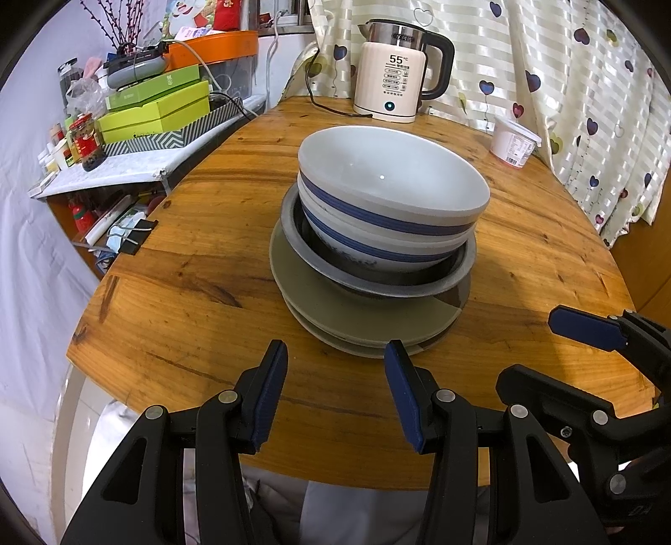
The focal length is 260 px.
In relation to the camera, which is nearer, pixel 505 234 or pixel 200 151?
pixel 505 234

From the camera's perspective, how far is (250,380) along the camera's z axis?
9.0 cm

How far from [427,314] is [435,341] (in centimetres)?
2.4

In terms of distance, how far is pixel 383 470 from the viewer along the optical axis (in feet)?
0.400

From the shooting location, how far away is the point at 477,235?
0.253 m

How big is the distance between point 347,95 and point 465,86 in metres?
0.338

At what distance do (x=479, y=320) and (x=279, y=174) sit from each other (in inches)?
10.76

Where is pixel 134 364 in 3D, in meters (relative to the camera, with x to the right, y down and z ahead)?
(-0.151, 0.064, 0.146)

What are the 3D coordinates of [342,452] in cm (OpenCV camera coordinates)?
(0.5, 10.2, 12.9)

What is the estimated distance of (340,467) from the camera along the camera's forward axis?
0.404ft

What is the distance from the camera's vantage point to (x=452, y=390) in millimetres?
153

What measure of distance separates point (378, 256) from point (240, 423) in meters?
0.093

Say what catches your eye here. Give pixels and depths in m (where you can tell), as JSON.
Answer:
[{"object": "white plastic tub", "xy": [514, 140], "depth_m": 0.369}, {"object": "black handle", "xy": [446, 67]}, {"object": "round wooden table", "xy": [201, 293], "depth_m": 0.188}, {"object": "shallow grey metal dish", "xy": [378, 281]}, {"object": "heart-print curtain", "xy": [587, 84]}]

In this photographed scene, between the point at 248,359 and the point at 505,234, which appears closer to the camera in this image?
the point at 248,359

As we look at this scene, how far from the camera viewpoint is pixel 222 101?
443mm

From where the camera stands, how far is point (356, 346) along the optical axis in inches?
5.97

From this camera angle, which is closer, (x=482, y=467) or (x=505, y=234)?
(x=482, y=467)

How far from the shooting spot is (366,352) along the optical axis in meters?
0.151
